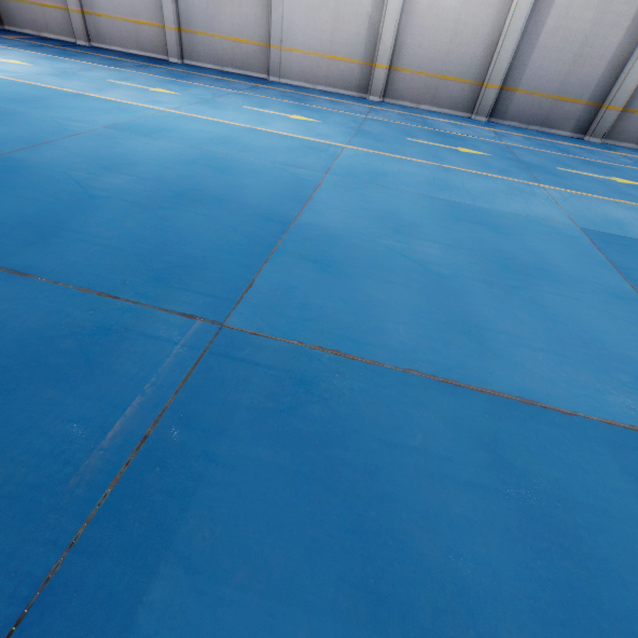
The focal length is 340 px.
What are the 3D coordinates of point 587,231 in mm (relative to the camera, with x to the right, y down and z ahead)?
(4073, -1327, 5264)

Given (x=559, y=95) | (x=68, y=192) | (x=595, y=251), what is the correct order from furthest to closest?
(x=559, y=95)
(x=595, y=251)
(x=68, y=192)

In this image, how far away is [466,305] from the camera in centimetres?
326

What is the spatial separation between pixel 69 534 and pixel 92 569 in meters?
0.20

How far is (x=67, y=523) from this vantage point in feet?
4.95

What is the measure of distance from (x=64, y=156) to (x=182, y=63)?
12.3 metres

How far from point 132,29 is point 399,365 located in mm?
17915

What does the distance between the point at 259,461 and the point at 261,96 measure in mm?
11491

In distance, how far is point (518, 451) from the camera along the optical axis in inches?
82.9

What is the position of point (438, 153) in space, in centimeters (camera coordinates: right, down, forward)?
(268, -372, 785)

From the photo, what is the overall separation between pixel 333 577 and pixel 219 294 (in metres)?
2.13

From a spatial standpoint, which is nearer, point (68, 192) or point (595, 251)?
point (68, 192)

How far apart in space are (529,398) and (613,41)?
48.1 feet

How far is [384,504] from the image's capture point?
1751 mm

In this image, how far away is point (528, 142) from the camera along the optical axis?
34.4 ft

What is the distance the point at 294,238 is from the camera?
3.83 m

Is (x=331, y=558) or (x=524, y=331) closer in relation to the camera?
(x=331, y=558)

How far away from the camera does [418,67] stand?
1230 centimetres

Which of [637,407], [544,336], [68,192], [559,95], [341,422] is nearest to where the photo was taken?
[341,422]

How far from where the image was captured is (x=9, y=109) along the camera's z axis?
6.10 metres

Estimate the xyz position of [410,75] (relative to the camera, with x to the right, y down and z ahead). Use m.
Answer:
(3.25, -8.68, 12.49)

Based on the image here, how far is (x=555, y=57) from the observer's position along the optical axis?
37.4 feet

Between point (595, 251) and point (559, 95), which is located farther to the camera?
point (559, 95)
